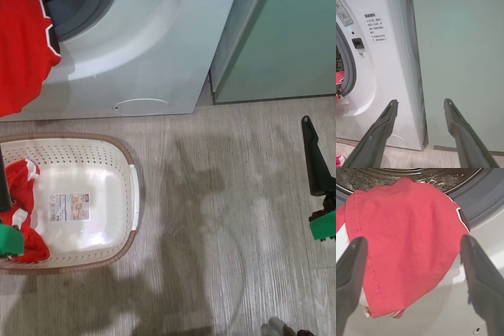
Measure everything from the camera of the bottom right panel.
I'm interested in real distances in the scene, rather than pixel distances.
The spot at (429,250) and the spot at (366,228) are 0.08 meters apart.
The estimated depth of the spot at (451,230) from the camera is 0.28 meters.
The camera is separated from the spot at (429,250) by 0.29 meters.
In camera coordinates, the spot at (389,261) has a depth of 0.29 meters.
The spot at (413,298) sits 0.30 meters from the camera.
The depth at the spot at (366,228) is 0.29 meters.
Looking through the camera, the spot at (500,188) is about 0.27 meters away.
